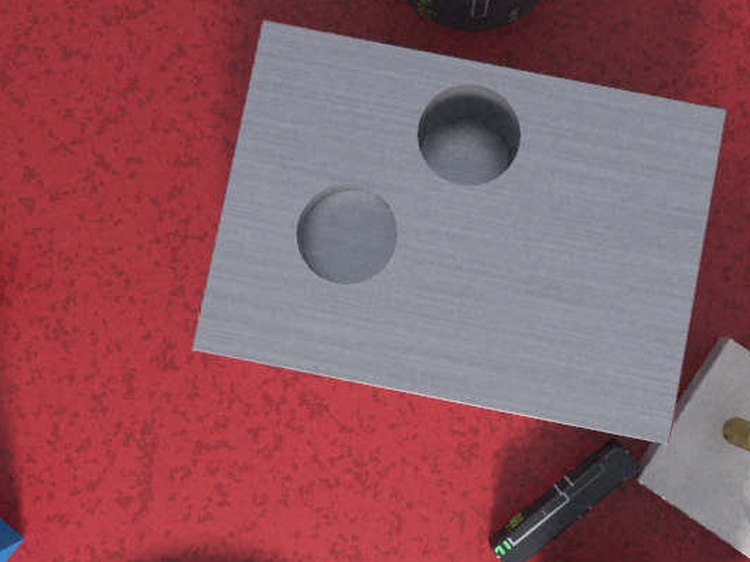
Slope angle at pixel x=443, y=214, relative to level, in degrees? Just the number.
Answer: 0
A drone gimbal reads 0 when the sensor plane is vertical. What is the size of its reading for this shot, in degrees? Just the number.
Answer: 86
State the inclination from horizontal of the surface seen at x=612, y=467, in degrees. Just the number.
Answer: 0
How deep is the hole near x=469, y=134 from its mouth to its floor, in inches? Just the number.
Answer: 2
